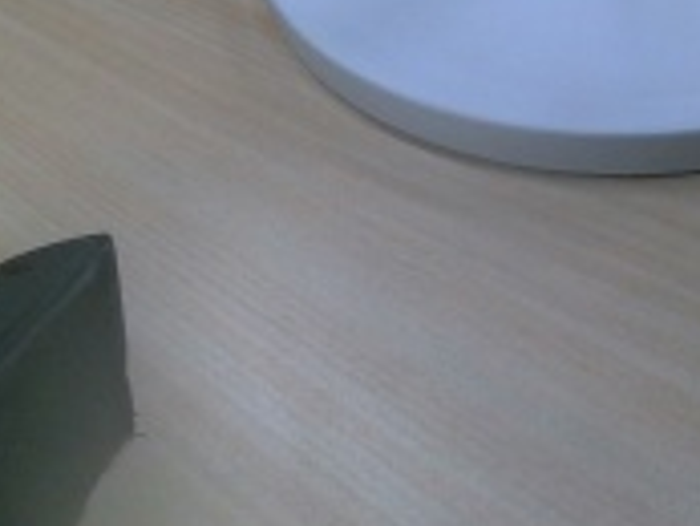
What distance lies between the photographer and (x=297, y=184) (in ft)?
0.66

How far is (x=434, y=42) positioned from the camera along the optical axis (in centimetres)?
20.3

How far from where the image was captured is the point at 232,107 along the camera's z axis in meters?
0.22

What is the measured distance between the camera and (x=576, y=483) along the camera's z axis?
0.15 metres

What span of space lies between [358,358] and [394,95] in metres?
0.06

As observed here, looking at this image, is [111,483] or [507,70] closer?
[111,483]

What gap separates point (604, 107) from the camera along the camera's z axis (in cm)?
18.0

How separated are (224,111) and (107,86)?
0.04m

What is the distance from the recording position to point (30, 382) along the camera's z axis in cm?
7.8

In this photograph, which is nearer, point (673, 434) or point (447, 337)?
point (673, 434)

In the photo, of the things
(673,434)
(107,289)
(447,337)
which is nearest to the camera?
(107,289)

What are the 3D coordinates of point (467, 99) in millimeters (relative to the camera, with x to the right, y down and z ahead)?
(26, -36, 190)

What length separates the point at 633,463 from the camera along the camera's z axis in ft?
0.49

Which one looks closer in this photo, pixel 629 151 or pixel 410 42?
pixel 629 151

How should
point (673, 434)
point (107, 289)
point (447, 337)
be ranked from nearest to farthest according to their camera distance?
point (107, 289) → point (673, 434) → point (447, 337)

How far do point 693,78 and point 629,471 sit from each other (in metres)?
0.09

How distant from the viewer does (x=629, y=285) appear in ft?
0.55

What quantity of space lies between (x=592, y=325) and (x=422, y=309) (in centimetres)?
3.3

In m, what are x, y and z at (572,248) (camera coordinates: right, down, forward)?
(0.045, -0.003, 0.175)

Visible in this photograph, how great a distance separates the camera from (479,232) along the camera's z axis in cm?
18.3

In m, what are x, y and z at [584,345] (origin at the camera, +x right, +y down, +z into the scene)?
(0.044, 0.015, 0.163)

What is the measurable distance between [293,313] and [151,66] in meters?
0.09

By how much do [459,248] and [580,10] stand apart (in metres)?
0.07
